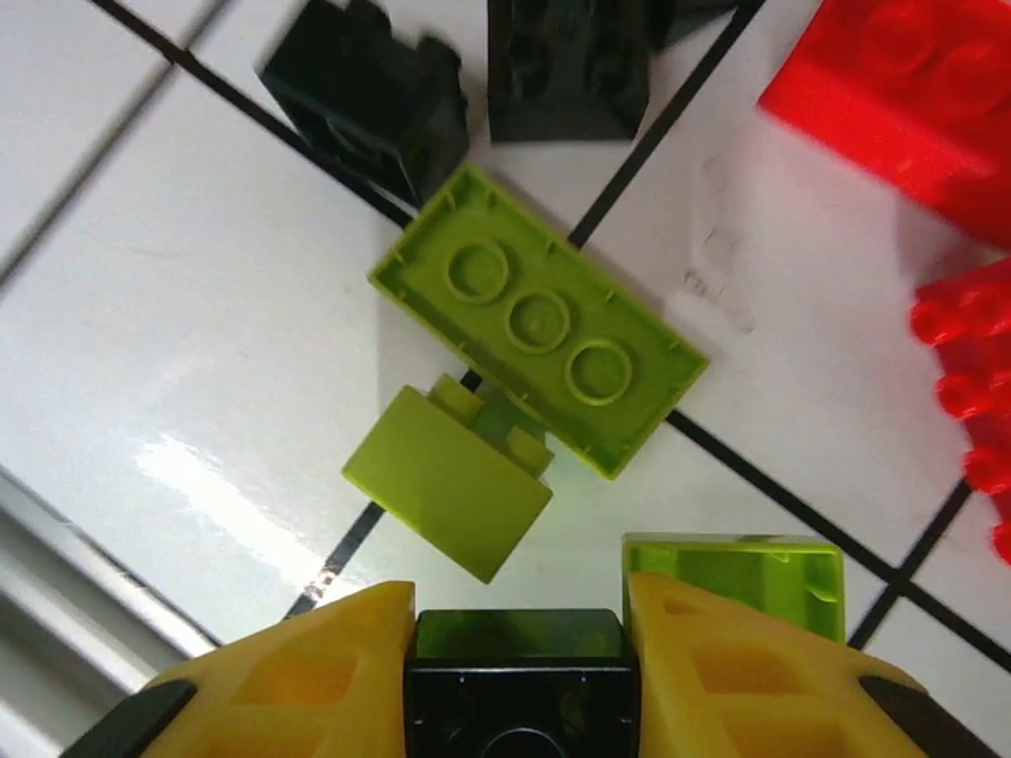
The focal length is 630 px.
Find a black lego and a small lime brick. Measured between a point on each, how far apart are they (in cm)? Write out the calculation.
Black lego: at (522, 687), depth ≈ 7.3 cm
Small lime brick: at (447, 484), depth ≈ 10.4 cm
Offset in the image plane ≈ 2.2 cm
Depth offset = 10.4 - 7.3 = 3.1 cm
Distance = √(offset in the image plane² + depth offset²) = √(2.2² + 3.1²) = 3.8 cm
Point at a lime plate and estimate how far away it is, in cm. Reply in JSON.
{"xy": [537, 321], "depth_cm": 12.8}
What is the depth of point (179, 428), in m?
0.137
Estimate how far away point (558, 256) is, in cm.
12.8
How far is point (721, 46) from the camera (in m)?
0.140
